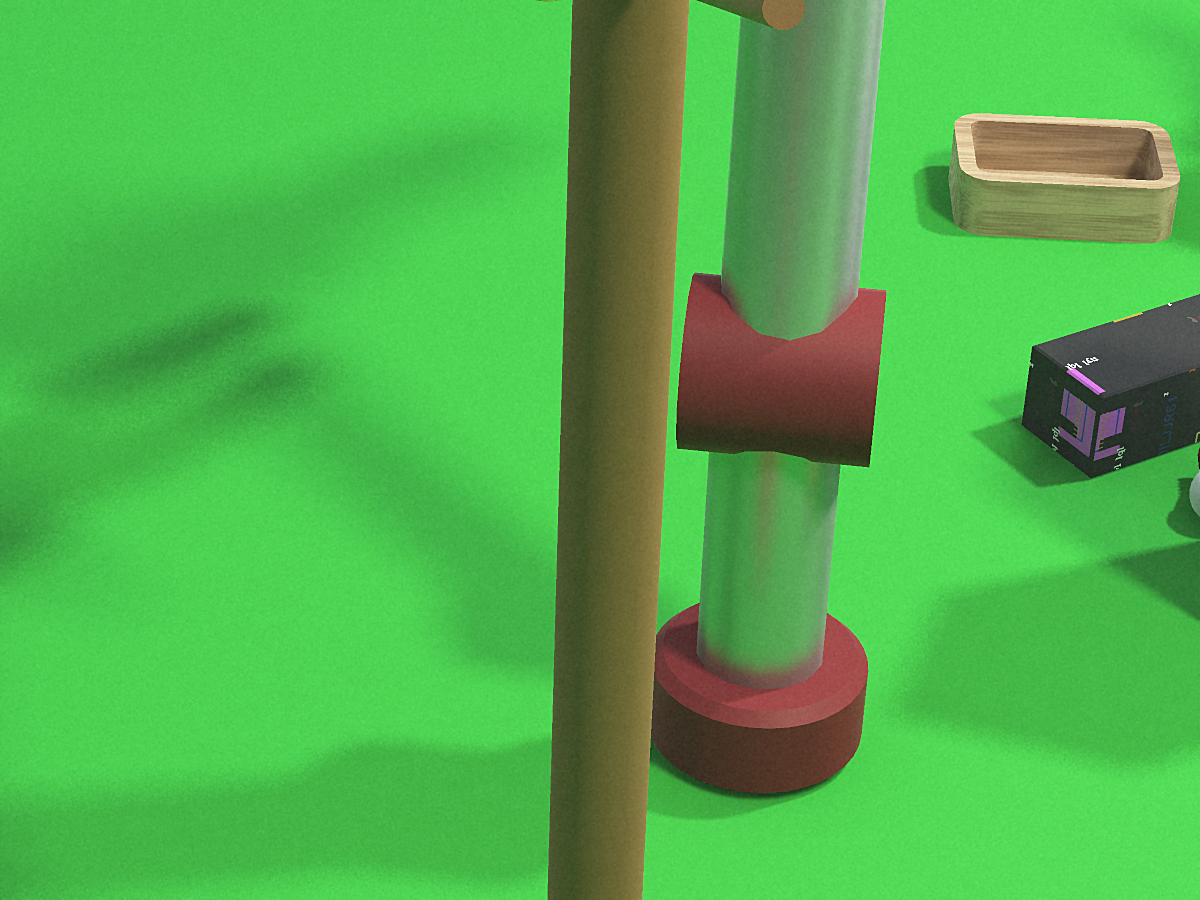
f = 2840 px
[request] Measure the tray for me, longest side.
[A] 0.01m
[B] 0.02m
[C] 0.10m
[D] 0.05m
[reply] C
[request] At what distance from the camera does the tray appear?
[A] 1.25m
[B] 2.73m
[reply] A
